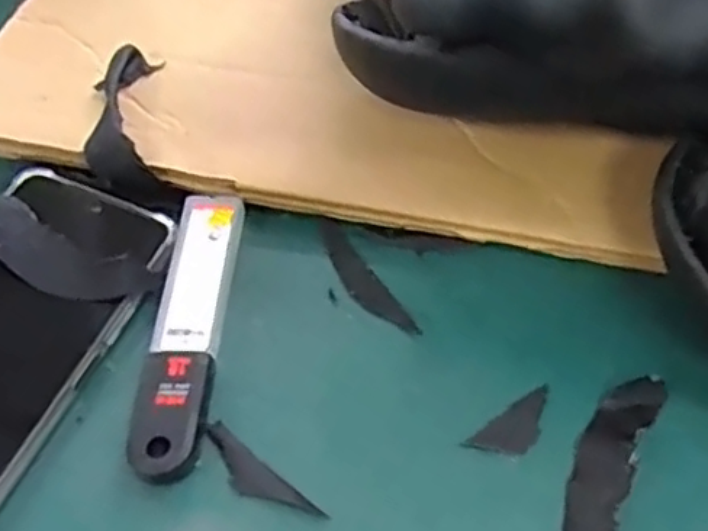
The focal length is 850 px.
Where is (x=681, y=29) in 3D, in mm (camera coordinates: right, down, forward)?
(101, -73, 256)

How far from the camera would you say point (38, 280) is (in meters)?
0.360

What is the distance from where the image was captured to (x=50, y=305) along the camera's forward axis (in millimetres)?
356

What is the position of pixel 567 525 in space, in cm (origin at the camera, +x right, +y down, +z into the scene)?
(7.6, 9.3, 30.1)

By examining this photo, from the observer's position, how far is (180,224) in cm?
38.2

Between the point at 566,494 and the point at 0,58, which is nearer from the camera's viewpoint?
the point at 566,494

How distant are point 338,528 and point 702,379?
151 mm

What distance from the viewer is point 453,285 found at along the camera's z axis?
0.366 m

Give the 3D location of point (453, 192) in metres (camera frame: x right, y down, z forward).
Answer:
(0.045, -0.033, 0.387)

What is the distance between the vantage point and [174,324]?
352 millimetres

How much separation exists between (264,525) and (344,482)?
0.105 feet

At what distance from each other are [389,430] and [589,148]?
160 millimetres

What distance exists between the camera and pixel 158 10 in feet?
1.507

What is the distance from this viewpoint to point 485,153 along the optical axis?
0.393 meters

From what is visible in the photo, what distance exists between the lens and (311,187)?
395 mm

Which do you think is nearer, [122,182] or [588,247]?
[588,247]

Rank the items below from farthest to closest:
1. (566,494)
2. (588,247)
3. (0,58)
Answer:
(0,58)
(588,247)
(566,494)

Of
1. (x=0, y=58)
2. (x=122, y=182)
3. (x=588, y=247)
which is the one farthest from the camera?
(x=0, y=58)

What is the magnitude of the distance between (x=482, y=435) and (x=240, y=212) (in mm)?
148

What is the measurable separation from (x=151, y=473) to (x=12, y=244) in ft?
0.390

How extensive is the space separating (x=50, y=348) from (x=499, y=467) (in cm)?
18.3

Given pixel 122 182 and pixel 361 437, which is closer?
pixel 361 437

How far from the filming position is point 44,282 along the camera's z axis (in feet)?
1.180
